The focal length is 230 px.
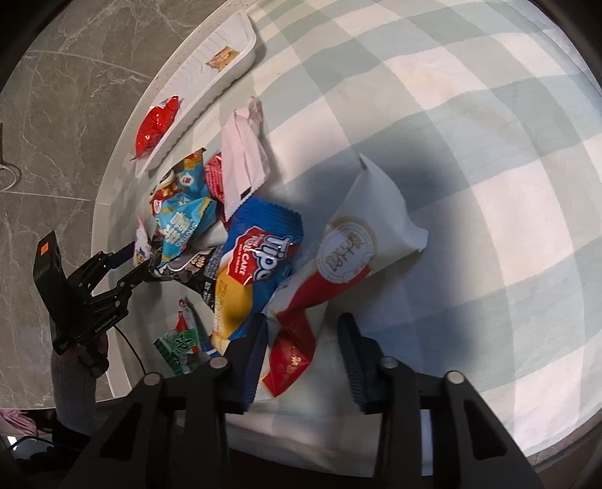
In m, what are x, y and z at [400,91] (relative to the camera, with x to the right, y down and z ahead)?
(0.064, -0.109, 0.110)

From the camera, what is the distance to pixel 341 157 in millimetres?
133

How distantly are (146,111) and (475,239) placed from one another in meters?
0.57

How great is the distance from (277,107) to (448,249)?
0.556 feet

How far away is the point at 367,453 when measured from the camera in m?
0.11

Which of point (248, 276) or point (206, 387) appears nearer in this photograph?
point (206, 387)

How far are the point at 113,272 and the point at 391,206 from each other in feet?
1.99

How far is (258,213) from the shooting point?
0.424ft

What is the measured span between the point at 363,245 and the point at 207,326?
0.576 ft

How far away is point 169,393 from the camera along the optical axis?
60 millimetres

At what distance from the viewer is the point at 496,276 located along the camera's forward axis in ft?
0.28

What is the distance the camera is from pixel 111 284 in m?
0.45

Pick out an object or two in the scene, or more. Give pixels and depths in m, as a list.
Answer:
- blue Tipo packet (256, 263): 0.122 m

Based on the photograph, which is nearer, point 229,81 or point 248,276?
point 248,276

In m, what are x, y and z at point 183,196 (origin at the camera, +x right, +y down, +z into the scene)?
(-0.097, -0.052, 0.165)

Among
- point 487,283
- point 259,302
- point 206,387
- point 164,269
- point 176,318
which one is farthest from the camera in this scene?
point 176,318

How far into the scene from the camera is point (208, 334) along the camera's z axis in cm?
19.8

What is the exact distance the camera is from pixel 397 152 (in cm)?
11.4
